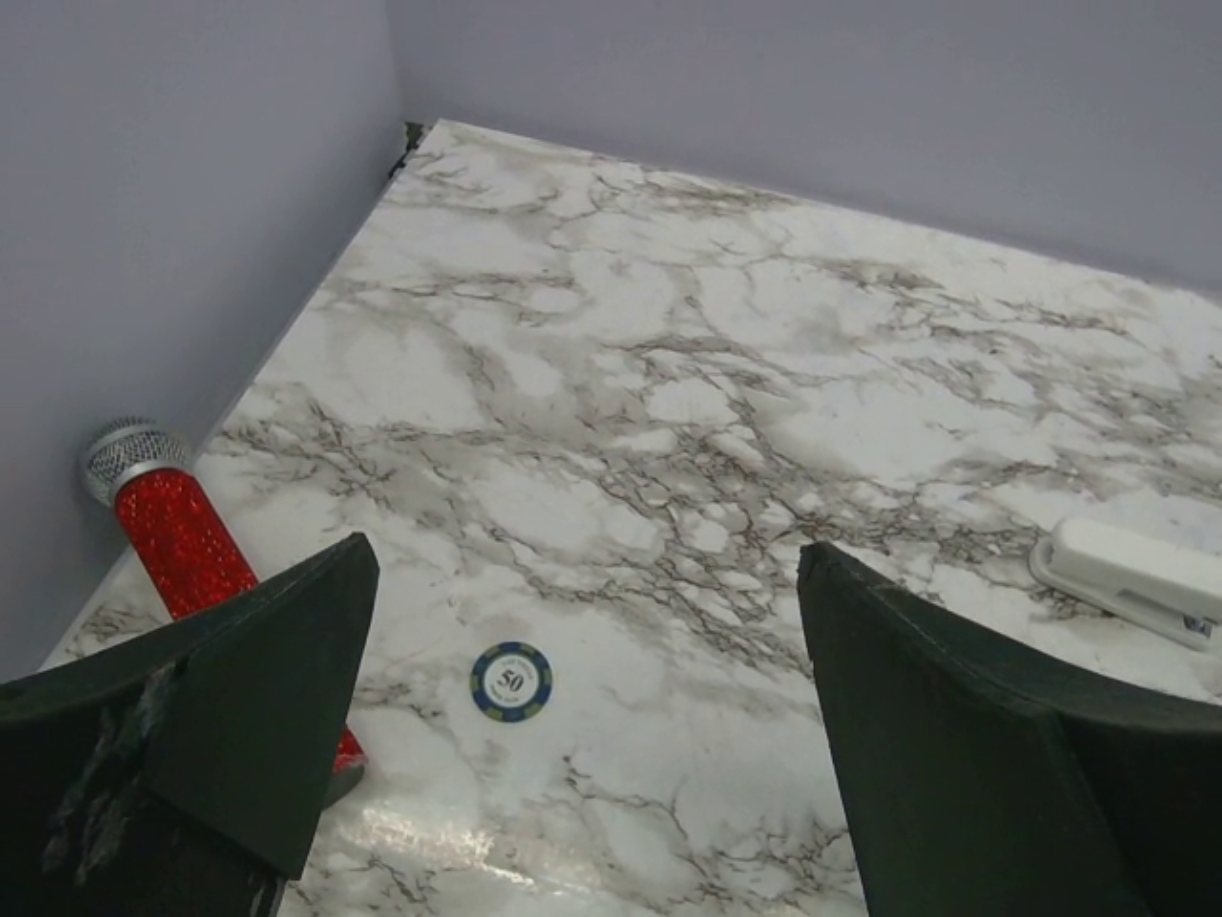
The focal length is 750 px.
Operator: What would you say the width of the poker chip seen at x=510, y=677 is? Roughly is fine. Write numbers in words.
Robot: forty millimetres
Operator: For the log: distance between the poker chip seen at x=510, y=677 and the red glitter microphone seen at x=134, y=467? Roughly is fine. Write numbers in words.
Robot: two hundred fifteen millimetres
